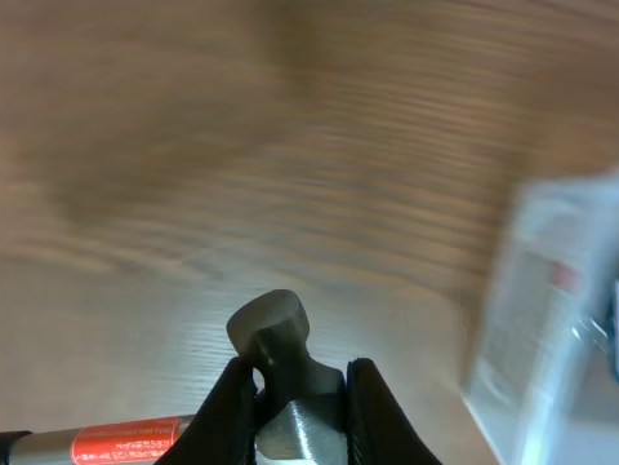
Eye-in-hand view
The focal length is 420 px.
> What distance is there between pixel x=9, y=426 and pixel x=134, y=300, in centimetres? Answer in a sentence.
Pixel x=134, y=300 lies at a distance from pixel x=9, y=426 of about 12.9 cm.
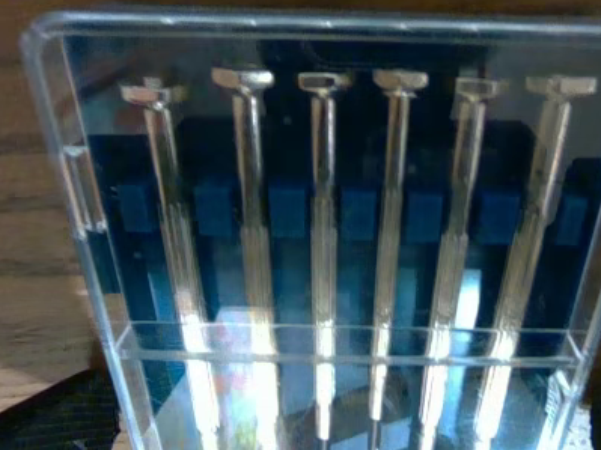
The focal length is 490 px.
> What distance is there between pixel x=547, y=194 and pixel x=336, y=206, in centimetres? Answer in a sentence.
Pixel x=336, y=206 lies at a distance from pixel x=547, y=194 of about 3.0 cm.
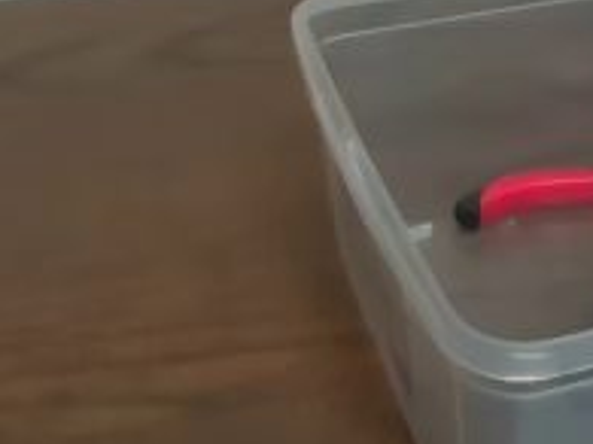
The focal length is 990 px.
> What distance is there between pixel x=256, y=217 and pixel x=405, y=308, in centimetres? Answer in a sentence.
Pixel x=405, y=308 lies at a distance from pixel x=256, y=217 of about 17.8 cm.
